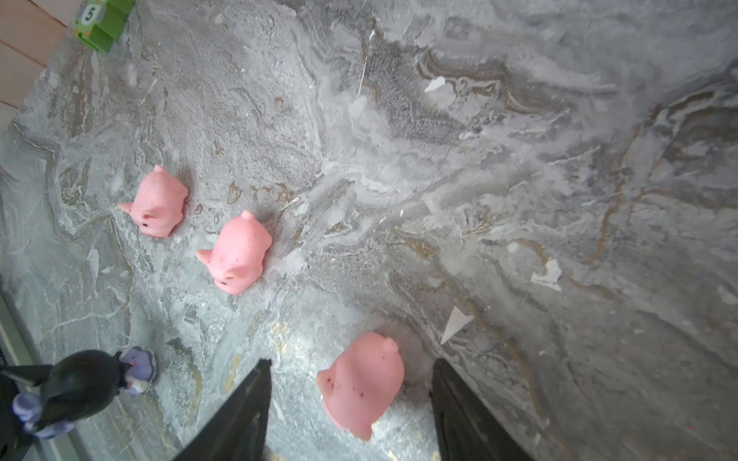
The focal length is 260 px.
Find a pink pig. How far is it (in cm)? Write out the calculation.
Pixel: (359, 385)
Endpoints: (333, 364), (393, 399)
Span in pixels = √((393 − 333)² + (399 − 364)²) = 69 px
Real span ≈ 3.1 cm
Depth = focal length × real span ÷ span in pixels = 260 × 3.1 ÷ 69 = 11.7 cm
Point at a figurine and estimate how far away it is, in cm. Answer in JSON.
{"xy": [80, 385], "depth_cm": 14.2}
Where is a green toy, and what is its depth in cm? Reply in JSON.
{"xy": [101, 20], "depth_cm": 28.3}
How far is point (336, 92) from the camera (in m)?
0.185
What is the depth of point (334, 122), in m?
0.180
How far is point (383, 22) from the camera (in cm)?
18.4
